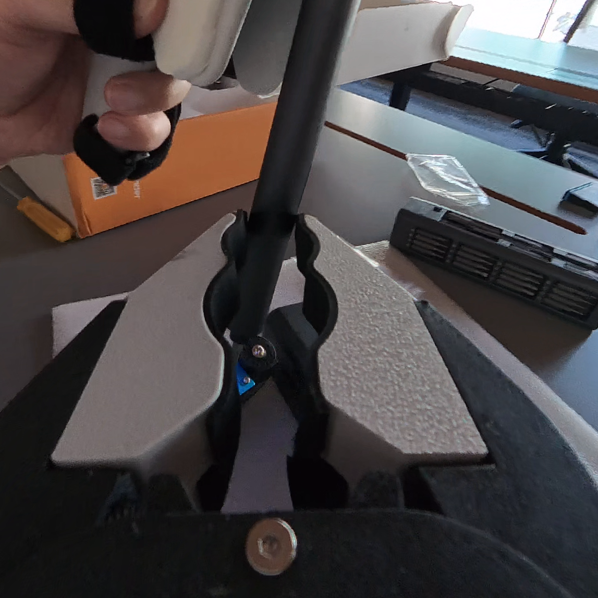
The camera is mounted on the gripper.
Query: I want to know how far the orange box seen at 190,165 is from the camera. In centimetres, please.
Result: I'd say 37.4 centimetres.
Query: Please report the distance between the lens and the black slatted bit case seen at 503,268. In centimetres, please.
Result: Maybe 34.4 centimetres.
Query: Please report the distance between the lens and the surface at 282,173. In centimetres, please.
Result: Close to 13.1 centimetres.
Query: Please tell me the depth of the surface at 144,198 as seen from the camera. In centimetres, please.
Result: Looks like 35.9 centimetres.
Query: Compare the surface at 27,242 with the surface at 358,118: which one is closer to the camera?
Result: The surface at 27,242.
